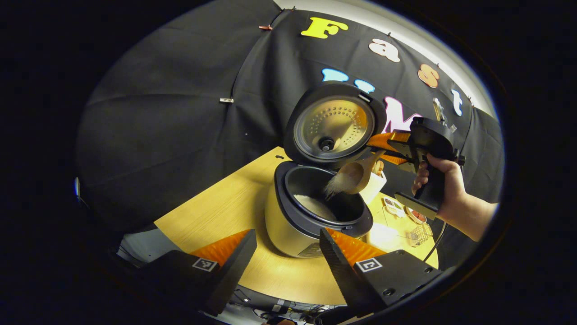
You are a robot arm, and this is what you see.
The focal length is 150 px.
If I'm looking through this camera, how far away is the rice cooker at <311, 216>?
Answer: The rice cooker at <311, 216> lies at roughly 22.1cm from the camera.
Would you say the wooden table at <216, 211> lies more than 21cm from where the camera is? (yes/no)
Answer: Yes
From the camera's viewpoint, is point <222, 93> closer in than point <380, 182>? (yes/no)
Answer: No
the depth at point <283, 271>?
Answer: From the look of it, point <283, 271> is 22.5cm from the camera.
